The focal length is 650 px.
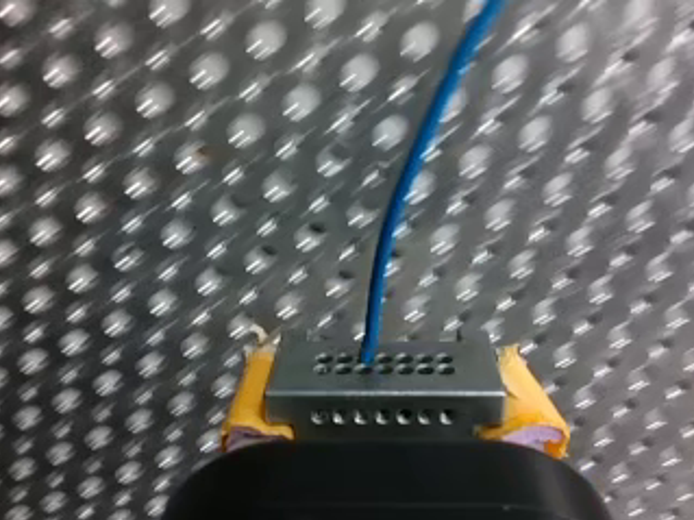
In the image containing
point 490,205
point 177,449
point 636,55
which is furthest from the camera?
point 177,449

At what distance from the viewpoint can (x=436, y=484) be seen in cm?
7.9

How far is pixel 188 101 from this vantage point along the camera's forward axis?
0.204 m

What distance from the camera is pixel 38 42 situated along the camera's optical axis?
20.0cm

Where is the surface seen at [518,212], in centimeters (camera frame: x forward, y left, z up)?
(21.1, -5.6, 1.6)

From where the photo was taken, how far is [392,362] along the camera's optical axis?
0.117 meters

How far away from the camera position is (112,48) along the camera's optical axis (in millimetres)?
199

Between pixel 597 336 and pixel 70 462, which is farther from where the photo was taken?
pixel 70 462

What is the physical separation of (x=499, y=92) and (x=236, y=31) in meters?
0.079

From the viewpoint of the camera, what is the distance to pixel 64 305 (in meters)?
0.238

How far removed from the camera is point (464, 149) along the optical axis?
203mm

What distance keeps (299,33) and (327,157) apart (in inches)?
1.47

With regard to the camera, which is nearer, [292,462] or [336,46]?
[292,462]

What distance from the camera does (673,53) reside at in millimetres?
187

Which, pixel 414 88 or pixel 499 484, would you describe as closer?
pixel 499 484

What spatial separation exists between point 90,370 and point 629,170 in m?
0.203

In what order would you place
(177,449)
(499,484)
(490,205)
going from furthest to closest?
(177,449)
(490,205)
(499,484)

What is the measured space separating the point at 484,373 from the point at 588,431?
0.505ft

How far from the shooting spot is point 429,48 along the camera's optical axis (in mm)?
192

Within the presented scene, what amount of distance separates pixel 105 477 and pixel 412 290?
0.500 feet

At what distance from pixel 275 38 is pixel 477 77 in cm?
6.0

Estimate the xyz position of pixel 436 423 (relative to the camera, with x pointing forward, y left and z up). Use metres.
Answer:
(0.111, -0.015, -0.028)

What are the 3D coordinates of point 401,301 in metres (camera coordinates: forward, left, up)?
(0.227, -0.019, -0.014)
